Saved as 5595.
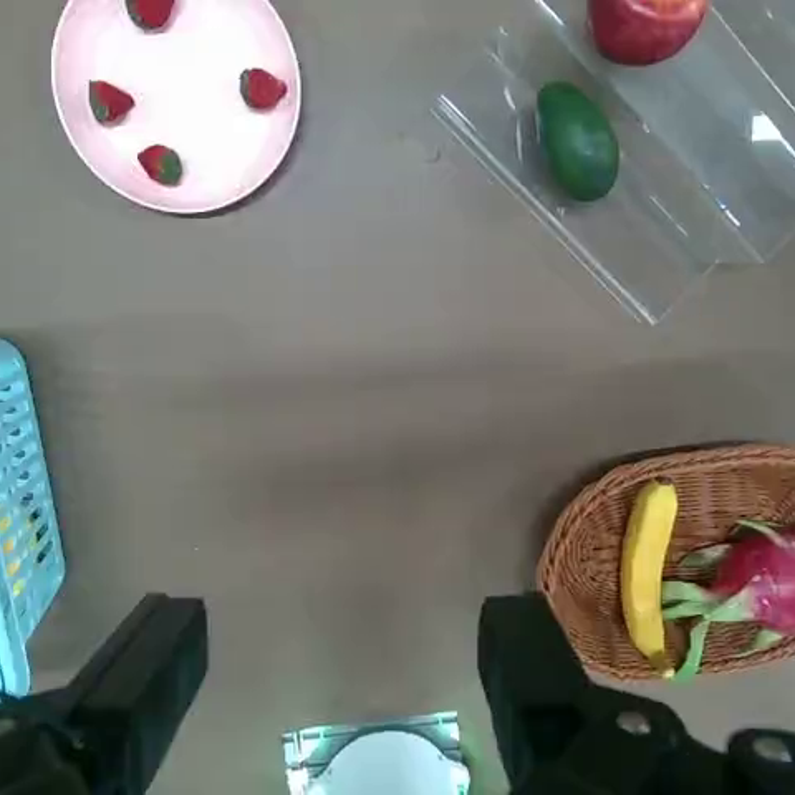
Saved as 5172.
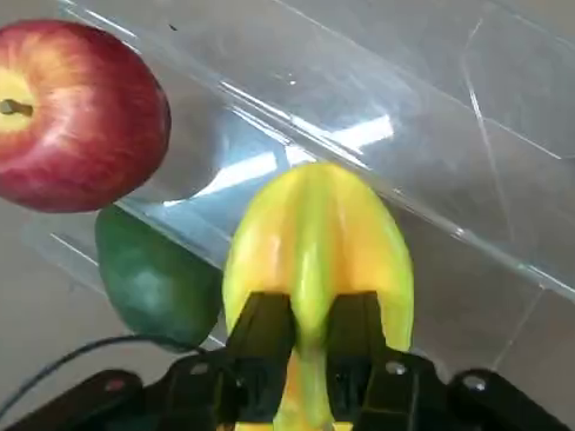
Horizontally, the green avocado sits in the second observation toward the left.
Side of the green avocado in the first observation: right.
